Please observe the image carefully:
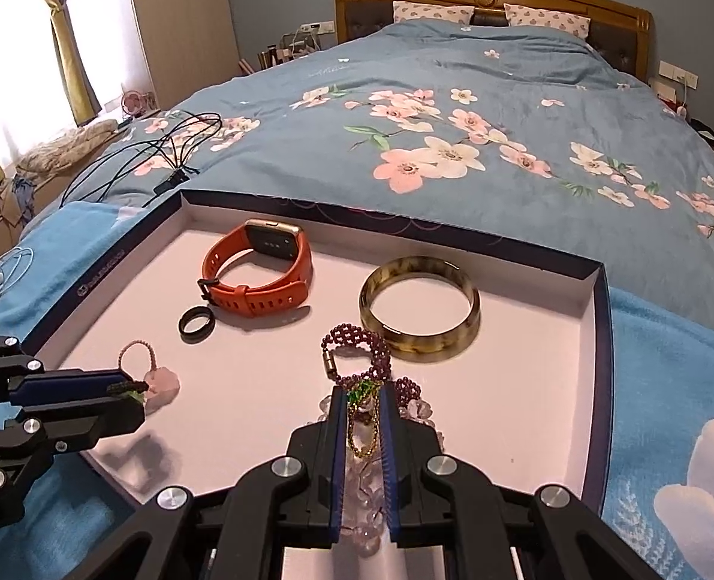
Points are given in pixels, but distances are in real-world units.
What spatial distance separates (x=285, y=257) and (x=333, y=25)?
7.947ft

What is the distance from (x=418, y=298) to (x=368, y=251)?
4.4cm

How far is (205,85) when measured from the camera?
2.223 m

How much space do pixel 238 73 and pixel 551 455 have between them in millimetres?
3072

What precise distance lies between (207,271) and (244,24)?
9.468 ft

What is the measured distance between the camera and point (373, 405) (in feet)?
0.466

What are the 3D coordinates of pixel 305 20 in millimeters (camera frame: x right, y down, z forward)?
(-349, -1830, 1982)

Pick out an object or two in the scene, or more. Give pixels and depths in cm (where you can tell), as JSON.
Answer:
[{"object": "brown bangle", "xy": [421, 307]}, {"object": "floral duvet", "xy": [478, 130]}, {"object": "orange watch", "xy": [258, 268], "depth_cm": 22.7}, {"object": "purple bead bracelet", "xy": [358, 346]}, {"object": "black ring", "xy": [193, 323]}, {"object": "shallow white tray", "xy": [538, 371], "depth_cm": 15.6}]

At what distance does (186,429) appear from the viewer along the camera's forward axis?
15.2cm

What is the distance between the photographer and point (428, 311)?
0.617 ft

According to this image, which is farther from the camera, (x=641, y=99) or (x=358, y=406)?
(x=641, y=99)

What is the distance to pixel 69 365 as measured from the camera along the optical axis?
0.607 feet

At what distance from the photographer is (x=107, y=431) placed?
0.374 ft

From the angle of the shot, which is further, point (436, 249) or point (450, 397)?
point (436, 249)

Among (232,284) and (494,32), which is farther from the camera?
(494,32)

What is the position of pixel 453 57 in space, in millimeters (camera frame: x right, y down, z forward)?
(316, -774, 1017)

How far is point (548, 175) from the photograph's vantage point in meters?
0.459

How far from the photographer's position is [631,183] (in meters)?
0.482
